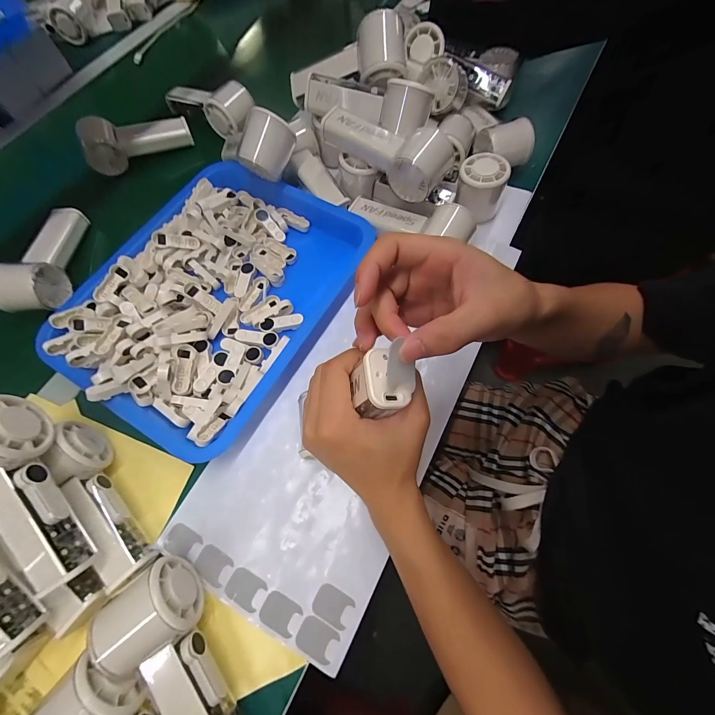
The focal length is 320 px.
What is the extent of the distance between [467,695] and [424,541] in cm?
10.0

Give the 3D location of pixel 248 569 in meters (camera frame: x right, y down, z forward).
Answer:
(-0.097, 0.190, 0.283)

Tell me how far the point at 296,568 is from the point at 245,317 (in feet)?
0.866

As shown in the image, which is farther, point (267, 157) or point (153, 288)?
point (267, 157)

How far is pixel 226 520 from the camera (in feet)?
0.993

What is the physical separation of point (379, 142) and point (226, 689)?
1.720 ft

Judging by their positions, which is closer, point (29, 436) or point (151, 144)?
point (29, 436)

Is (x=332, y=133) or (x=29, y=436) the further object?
(x=332, y=133)

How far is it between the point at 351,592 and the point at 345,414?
0.602 feet

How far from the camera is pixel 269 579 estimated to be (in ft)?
0.922

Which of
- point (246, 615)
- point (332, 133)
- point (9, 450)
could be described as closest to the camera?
point (9, 450)

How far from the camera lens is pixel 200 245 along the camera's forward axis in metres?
0.401

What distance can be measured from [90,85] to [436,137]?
2.321ft

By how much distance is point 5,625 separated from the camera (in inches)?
8.98

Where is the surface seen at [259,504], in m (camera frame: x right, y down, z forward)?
(-0.095, 0.142, 0.307)

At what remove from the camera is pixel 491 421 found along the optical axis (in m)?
0.482

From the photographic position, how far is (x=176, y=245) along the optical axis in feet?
1.283

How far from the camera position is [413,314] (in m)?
0.235

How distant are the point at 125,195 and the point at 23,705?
2.001 ft

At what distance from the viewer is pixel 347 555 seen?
0.286m

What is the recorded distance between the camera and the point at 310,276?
394 millimetres

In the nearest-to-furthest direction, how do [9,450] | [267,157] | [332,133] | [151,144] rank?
[9,450] → [332,133] → [267,157] → [151,144]

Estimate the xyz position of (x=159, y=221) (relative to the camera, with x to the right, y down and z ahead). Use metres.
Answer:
(-0.251, -0.172, 0.403)
